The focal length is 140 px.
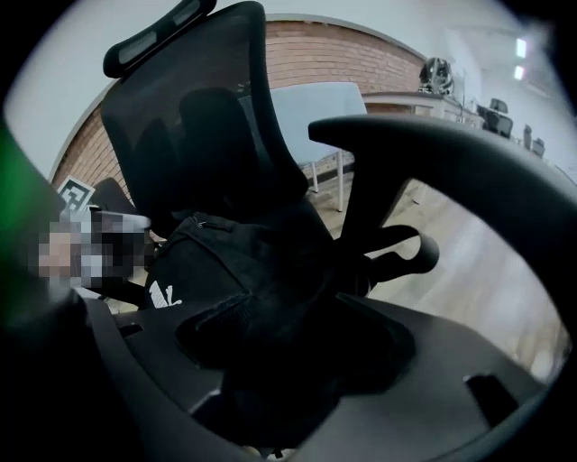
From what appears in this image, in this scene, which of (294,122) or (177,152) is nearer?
(177,152)

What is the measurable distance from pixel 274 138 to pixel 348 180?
1195 millimetres

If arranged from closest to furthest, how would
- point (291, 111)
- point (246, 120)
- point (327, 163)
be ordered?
1. point (246, 120)
2. point (291, 111)
3. point (327, 163)

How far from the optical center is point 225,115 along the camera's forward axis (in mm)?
213

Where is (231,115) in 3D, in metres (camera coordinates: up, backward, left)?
(0.228, -0.215, 0.119)

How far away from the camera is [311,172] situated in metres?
1.221

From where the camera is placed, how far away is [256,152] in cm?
27.2

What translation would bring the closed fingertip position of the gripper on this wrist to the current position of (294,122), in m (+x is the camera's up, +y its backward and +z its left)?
(0.421, -0.294, -0.022)

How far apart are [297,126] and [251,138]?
25.8cm

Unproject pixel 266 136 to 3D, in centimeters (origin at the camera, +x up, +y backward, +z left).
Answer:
(19.4, -25.3, 5.0)

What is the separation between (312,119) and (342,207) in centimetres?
65.0

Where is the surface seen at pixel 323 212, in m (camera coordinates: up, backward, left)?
(0.122, -1.004, -0.250)

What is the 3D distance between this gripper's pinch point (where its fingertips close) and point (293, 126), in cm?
50.9

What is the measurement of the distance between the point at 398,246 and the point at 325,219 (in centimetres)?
50.0

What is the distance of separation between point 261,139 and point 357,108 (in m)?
0.484

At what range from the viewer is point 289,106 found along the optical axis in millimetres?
362

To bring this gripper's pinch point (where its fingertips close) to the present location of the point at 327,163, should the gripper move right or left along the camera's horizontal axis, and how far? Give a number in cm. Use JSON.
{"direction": "right", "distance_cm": 38.2}

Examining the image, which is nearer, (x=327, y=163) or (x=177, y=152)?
(x=177, y=152)

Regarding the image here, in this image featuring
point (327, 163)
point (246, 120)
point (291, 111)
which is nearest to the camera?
point (246, 120)

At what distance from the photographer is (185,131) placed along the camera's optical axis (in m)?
0.210

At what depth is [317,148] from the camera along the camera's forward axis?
0.490 metres

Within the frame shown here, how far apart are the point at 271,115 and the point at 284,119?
216 mm

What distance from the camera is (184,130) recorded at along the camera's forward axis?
8.21 inches

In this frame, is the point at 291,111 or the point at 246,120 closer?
the point at 246,120

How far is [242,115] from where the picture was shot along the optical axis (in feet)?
0.722

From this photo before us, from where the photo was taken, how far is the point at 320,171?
4.182ft
